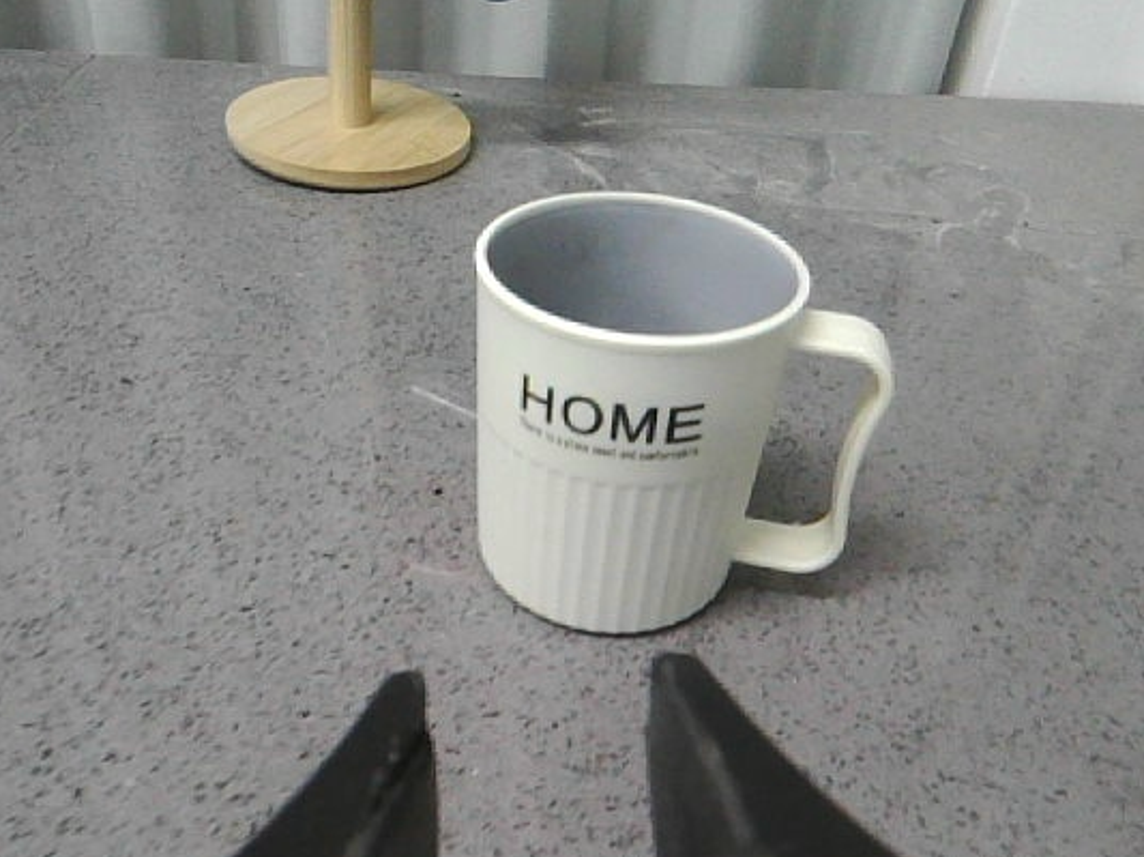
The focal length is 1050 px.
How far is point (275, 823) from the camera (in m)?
0.083
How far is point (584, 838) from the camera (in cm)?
24.3
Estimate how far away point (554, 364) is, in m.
0.244
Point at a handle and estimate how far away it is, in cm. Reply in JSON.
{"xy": [780, 546], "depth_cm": 30.9}
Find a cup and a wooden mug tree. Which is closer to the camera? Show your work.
Cup: pixel (642, 316), depth ≈ 31.8 cm
Wooden mug tree: pixel (342, 132), depth ≈ 54.1 cm
Comparison: 31.8 < 54.1
Answer: cup
